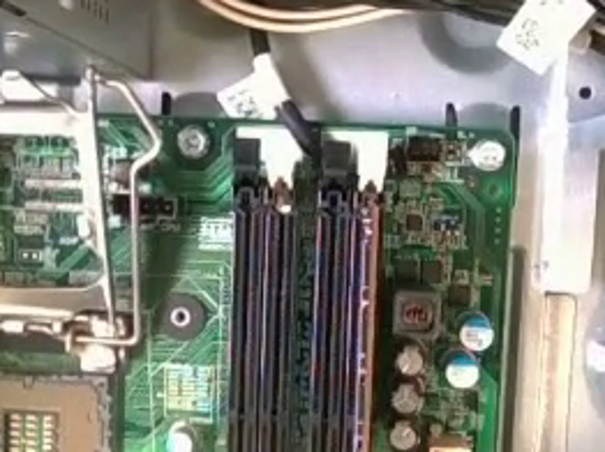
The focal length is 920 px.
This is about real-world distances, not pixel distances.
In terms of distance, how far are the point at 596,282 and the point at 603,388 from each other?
0.03 m

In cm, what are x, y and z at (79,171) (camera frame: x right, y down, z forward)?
(-5.5, -1.3, 22.5)

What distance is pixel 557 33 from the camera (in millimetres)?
196

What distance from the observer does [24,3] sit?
142mm

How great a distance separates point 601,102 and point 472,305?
59mm

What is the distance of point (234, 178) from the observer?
20.8 centimetres

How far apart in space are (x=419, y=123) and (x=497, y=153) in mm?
22

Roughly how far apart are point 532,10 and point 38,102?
108 mm

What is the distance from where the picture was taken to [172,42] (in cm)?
23.2

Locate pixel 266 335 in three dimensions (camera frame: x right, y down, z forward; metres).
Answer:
(-0.009, 0.027, 0.220)

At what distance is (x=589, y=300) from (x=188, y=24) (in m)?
0.12

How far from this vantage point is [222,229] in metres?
0.23

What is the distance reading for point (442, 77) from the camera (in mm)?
231

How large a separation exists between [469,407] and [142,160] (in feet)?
0.33

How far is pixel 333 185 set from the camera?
0.21 m

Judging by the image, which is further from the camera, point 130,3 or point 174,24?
point 174,24

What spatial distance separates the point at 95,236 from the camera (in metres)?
0.21

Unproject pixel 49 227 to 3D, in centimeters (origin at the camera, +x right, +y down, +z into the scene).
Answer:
(-6.3, 0.0, 22.7)

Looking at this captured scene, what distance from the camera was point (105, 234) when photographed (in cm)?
20.7
